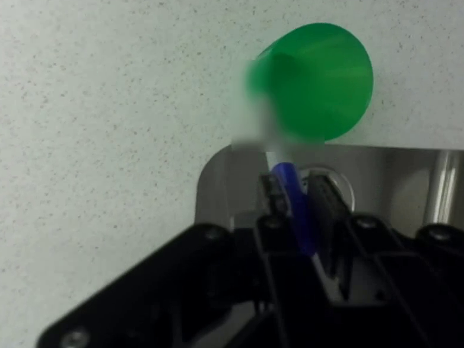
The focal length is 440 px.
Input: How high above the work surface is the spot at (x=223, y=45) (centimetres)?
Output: 0.0
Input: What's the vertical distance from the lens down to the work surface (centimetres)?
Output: 34.2
